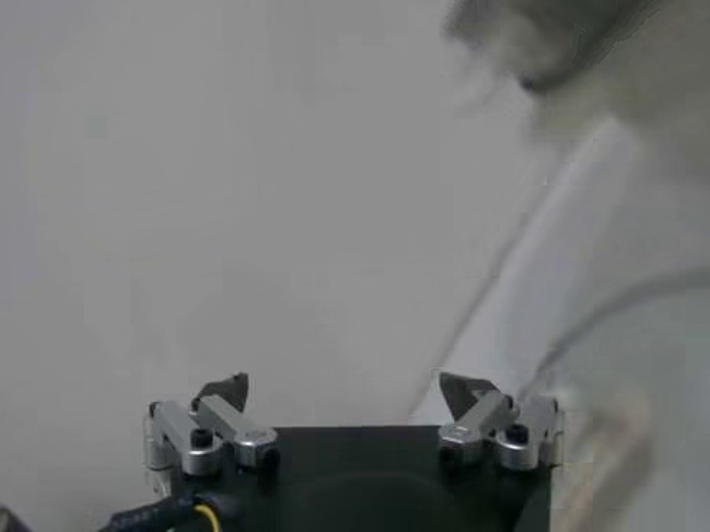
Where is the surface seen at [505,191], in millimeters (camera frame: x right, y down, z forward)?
(192, -96, 629)

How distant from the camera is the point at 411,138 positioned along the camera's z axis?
0.61 meters

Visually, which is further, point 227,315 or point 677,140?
point 227,315

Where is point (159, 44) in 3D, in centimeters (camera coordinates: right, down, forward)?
(-24.9, -28.2, 58.7)

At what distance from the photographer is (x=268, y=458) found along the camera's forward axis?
0.500ft

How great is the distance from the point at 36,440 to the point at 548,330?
73.1 cm

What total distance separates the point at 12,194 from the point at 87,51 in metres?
0.22

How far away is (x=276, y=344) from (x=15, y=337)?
38.4cm

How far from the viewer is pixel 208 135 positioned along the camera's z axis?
1.989 ft

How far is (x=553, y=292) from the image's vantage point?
488mm

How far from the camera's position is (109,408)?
0.67 metres

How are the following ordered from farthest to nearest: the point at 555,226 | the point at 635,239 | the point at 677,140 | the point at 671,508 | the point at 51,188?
the point at 51,188 > the point at 555,226 > the point at 635,239 > the point at 677,140 > the point at 671,508

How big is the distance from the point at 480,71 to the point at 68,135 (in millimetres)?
563

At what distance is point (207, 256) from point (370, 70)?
1.057 feet

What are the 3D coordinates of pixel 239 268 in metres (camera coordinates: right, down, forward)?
(-0.159, 0.003, 0.640)

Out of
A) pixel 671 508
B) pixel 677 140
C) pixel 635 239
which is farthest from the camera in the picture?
pixel 635 239

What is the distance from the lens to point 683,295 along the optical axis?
0.33 metres

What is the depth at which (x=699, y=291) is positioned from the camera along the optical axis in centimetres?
32.0

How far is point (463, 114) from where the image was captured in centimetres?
61.1

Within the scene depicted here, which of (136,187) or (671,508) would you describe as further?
(136,187)

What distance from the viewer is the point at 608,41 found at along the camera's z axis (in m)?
0.25

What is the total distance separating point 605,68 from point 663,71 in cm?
2.7

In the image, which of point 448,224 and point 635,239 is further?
point 448,224
